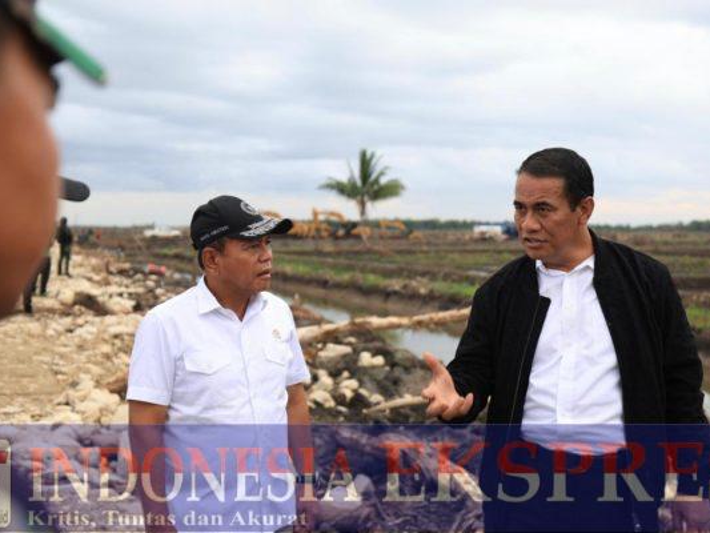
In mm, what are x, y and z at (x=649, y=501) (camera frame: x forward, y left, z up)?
(3148, -1136, -907)

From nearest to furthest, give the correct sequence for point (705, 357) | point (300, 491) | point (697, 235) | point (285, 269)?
1. point (300, 491)
2. point (705, 357)
3. point (285, 269)
4. point (697, 235)

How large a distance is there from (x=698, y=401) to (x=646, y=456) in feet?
0.93

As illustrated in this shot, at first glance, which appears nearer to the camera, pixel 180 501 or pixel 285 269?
pixel 180 501

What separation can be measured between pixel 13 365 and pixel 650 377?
788 centimetres

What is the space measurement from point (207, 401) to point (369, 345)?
9139mm

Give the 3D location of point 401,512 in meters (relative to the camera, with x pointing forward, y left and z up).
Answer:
(5.15, -0.29, -1.54)

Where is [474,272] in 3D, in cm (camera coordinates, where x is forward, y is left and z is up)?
(2612, -382, -19)

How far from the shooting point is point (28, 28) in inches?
30.8

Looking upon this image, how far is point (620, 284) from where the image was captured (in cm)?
313

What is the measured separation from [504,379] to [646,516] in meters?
0.77

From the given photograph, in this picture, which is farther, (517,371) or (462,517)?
(462,517)

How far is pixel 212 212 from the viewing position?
311 cm

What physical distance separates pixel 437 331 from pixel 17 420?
12.3m

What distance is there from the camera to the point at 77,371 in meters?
9.20

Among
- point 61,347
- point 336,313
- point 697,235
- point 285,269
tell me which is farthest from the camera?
point 697,235

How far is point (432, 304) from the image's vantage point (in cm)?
1987

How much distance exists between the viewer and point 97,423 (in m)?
6.68

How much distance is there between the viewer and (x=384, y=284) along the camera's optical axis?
2246cm

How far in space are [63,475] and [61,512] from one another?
0.70 m

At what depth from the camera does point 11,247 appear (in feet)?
2.57

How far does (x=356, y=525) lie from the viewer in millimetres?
4955

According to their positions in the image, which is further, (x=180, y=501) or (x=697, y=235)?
(x=697, y=235)
